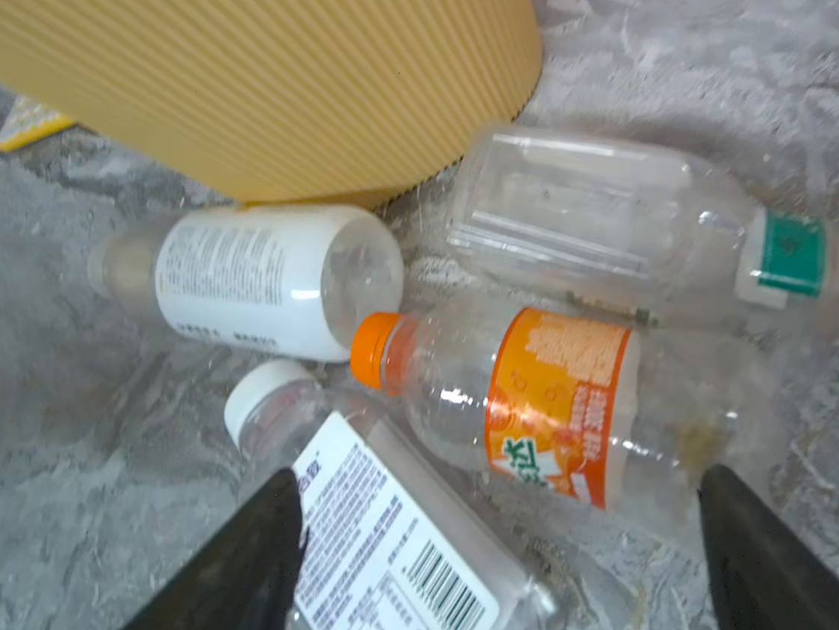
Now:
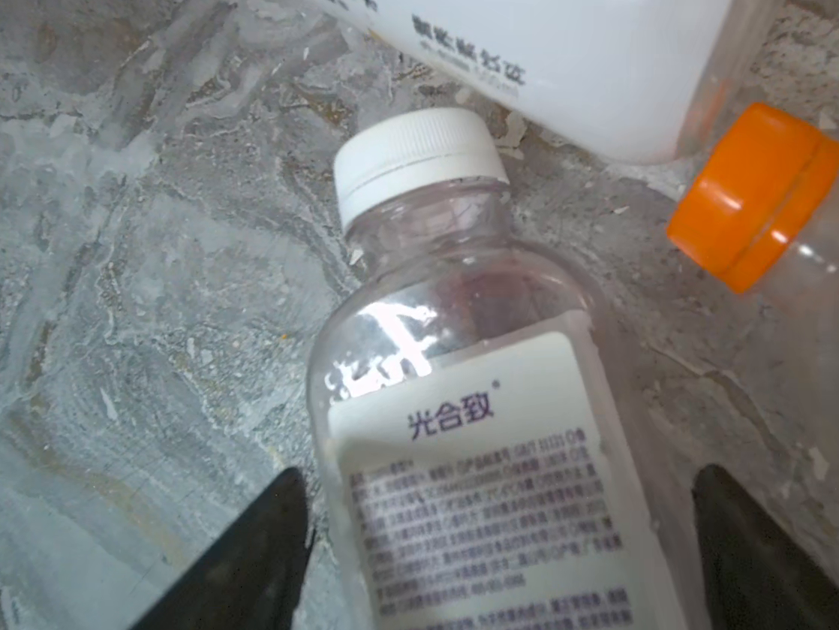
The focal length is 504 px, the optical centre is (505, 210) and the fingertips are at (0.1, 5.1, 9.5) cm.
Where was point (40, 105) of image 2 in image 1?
[45, 462]
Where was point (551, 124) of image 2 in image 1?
[298, 357]
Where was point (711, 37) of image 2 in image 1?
[323, 306]
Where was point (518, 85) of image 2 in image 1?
[276, 344]
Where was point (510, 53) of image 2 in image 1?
[267, 335]
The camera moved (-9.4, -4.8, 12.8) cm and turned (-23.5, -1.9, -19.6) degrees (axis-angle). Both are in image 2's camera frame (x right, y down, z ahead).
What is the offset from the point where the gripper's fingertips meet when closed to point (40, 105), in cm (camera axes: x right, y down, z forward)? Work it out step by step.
Match in image 1: (45, 462)
Lens distortion: small
With the camera's turn undone = (45, 462) rotated by (23.5, 1.9, 19.6) degrees = (77, 90)
Shift in x = 77 - 40 = 37 px
Pixels from centre = 77 - 505 = -428 px
Depth = (focal length * move right - pixels from centre * move ahead) / shift = (504 * (-9.4) - (-428) * 12.8) / 37 = (-4737.6 - (-5478.4)) / 37 = 740.8 / 37 = 20.0 cm
Right of the camera: about -18.5 cm
Down from the camera: about -3.9 cm
Offset = (right, down, depth) - fingertips = (-18.5, -3.9, 20.0) - (0.1, 5.1, 9.5) = (-18.6, -9.0, 10.5) cm
Between the fingers? no
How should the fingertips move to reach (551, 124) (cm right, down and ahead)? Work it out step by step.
Match in image 1: (298, 357)
Lens distortion: small
With the camera's turn undone = (298, 357) rotated by (23.5, 1.9, 19.6) degrees = (317, 76)
Shift in x = 317 - 551 = -234 px
Pixels from centre = 317 - 505 = -188 px
Depth = (focal length * move right - pixels from centre * move ahead) / shift = (504 * (-9.4) - (-188) * 12.8) / (-234) = (-4737.6 - (-2406.4)) / (-234) = -2331.2 / (-234) = 10.0 cm
Right of the camera = (x - centre x) * depth / focal length = (551 - 505) * 10.0 / 504 = 0.9 cm
Down from the camera = (y - centre y) * depth / focal length = (124 - 210) * 10.0 / 504 = -1.7 cm
Offset = (right, down, depth) - fingertips = (0.9, -1.7, 10.0) - (0.1, 5.1, 9.5) = (0.8, -6.8, 0.5) cm
Between the fingers? no
